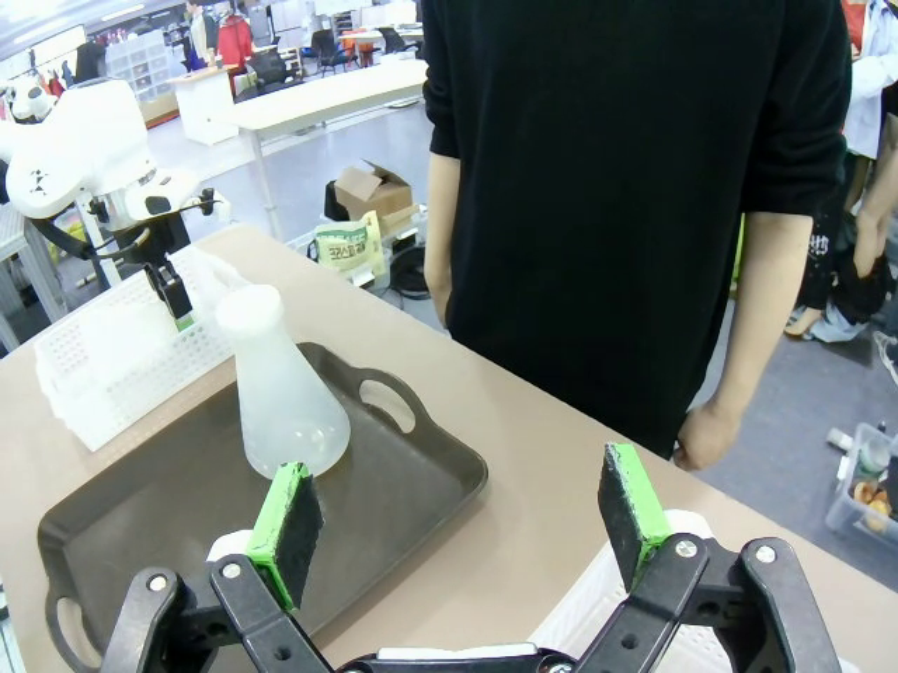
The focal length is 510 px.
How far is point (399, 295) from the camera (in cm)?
224.9
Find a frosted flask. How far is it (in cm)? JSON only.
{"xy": [295, 419], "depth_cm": 41.3}
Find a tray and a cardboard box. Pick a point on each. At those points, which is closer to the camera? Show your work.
Tray: at (185, 490), depth: about 43.9 cm
Cardboard box: at (379, 189), depth: about 223.8 cm
Depths: 43.9 < 223.8
Answer: tray
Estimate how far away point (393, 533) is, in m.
0.402
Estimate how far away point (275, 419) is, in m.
0.404
